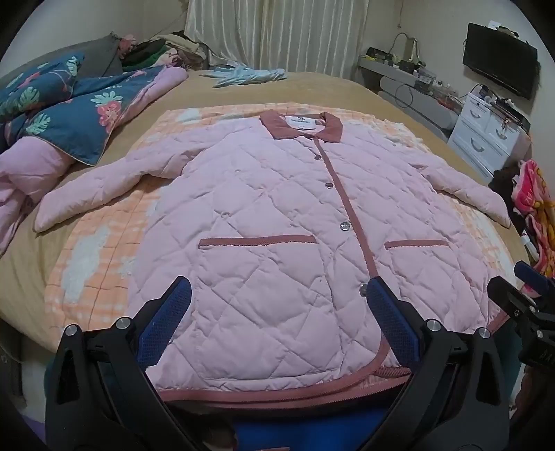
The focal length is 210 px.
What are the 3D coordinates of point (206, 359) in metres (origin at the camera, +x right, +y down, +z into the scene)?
(-0.070, 0.137, 0.171)

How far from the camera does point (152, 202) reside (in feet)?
1.111

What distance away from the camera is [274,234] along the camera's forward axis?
26.7cm

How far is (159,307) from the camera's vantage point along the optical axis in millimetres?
75

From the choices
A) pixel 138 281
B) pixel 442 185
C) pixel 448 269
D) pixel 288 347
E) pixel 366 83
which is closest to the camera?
pixel 288 347

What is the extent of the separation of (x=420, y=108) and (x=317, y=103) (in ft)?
4.441

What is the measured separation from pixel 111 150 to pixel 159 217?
0.472 m

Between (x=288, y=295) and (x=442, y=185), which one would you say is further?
(x=442, y=185)

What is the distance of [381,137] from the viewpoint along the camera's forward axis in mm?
548

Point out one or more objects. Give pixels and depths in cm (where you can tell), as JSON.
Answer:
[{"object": "light-blue garment", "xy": [246, 75], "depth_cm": 103.4}, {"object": "blue floral duvet", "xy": [69, 115]}, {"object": "pink quilted jacket", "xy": [271, 222], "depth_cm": 28.3}, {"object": "tan bedspread", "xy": [312, 90], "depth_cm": 97.0}]

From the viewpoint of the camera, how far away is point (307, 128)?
54.3cm

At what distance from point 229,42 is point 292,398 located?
2.981m

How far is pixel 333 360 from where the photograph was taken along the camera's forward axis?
0.587ft

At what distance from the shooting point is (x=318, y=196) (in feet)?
1.106

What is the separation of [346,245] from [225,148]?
0.315 m

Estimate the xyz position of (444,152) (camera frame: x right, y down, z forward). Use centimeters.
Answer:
(68.4, -28.2, 64.3)

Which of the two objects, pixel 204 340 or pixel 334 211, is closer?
pixel 204 340

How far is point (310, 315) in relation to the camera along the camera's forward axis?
0.663ft
